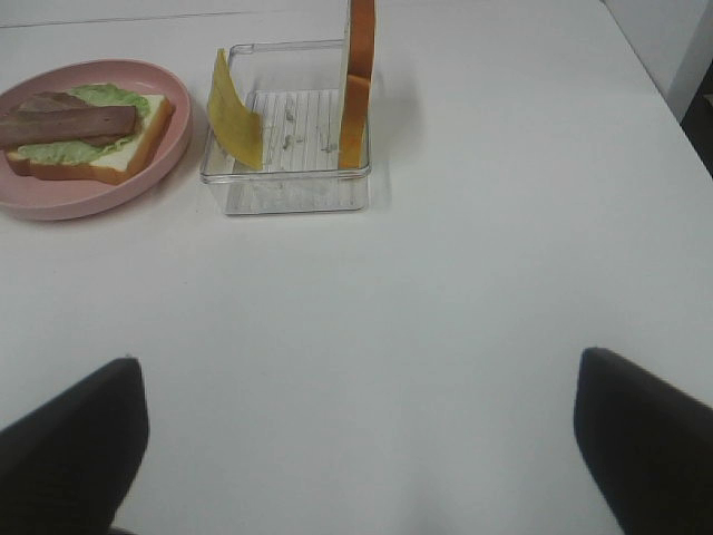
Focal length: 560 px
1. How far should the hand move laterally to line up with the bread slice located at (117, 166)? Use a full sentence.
Compared with the fingertips, the bread slice located at (117, 166) sits off to the side by 19.6cm left.
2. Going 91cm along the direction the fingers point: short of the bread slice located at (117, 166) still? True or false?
False
